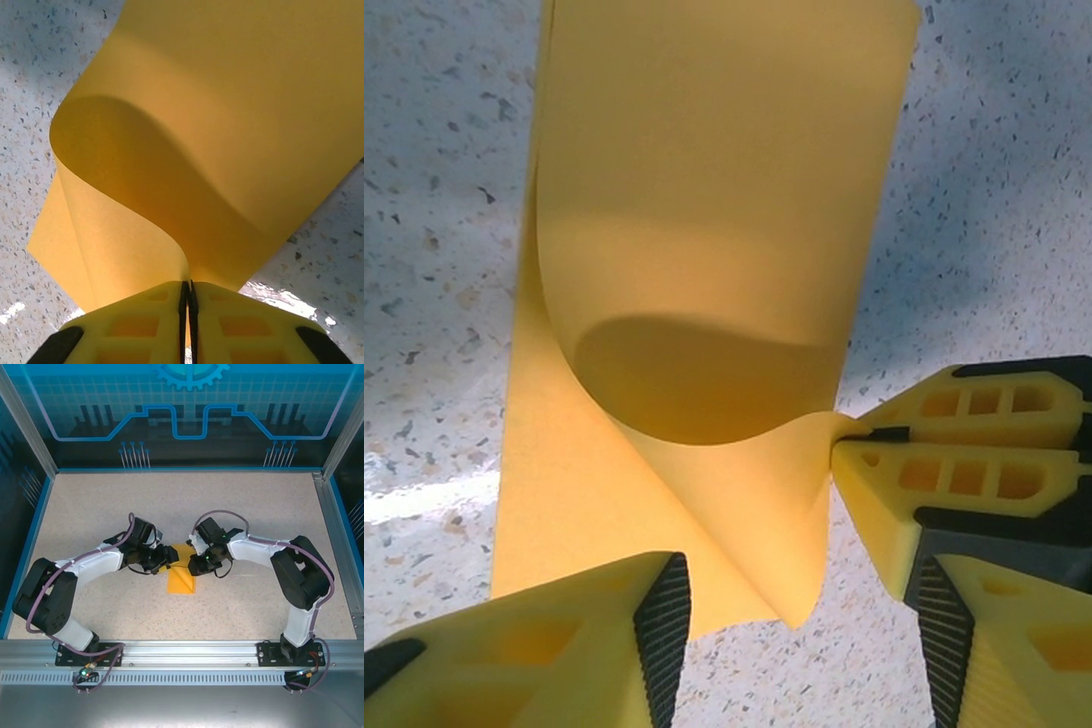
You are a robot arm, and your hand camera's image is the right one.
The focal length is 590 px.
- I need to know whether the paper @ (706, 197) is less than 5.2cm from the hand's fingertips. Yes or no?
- no
